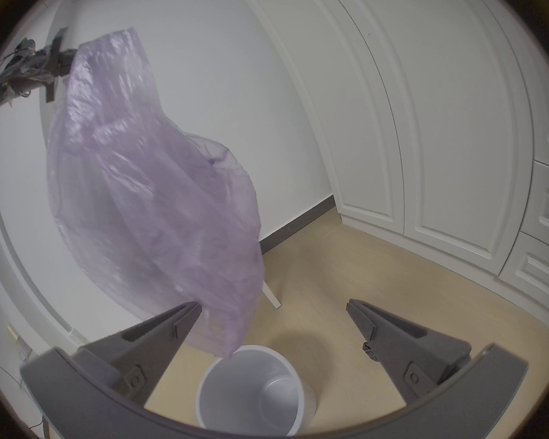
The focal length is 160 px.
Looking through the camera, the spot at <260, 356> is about eleven inches away.
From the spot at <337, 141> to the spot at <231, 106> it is twenty-two inches.
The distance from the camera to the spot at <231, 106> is twenty-seven inches.
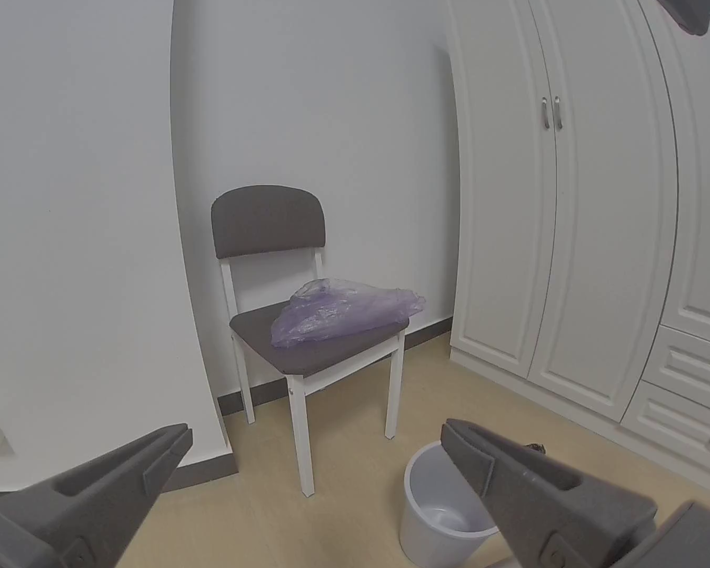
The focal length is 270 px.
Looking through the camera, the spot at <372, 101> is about forty inches away.
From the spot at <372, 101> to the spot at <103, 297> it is forty-five inches.
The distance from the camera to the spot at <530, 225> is thirty-five inches.
